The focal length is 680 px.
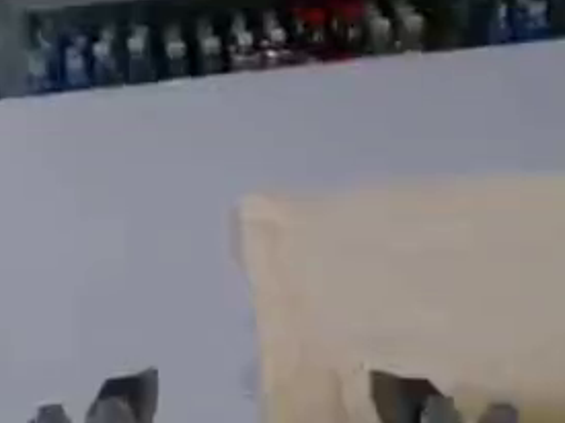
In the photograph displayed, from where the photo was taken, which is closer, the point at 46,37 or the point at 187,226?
the point at 187,226

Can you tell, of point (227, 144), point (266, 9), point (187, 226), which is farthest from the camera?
point (266, 9)

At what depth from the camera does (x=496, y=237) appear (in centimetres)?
42.6

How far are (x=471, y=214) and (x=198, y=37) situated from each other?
113.2 centimetres

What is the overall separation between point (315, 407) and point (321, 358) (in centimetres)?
3.3

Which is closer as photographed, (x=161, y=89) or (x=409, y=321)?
(x=409, y=321)

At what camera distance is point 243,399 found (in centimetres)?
32.3

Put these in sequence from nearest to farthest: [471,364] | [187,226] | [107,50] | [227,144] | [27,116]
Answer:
[471,364] → [187,226] → [227,144] → [27,116] → [107,50]

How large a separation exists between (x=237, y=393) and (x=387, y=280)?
4.62 inches

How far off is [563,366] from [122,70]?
3.942ft

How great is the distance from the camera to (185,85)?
0.653 metres

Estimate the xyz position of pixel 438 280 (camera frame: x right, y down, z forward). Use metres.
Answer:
(0.087, 0.039, 0.393)

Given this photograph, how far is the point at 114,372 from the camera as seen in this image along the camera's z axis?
33.9cm

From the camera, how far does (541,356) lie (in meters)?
0.340

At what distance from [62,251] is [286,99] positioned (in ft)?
0.872

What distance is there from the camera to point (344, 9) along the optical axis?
1439 millimetres

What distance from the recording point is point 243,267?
0.409 meters

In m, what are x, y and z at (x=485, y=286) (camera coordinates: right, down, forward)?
(0.112, 0.042, 0.386)

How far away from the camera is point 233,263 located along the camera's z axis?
413mm

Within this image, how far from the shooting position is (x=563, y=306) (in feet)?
1.213

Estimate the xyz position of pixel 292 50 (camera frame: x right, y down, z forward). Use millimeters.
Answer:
(17, -335, 1421)

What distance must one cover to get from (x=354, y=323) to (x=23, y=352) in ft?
0.584

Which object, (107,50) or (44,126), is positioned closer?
(44,126)
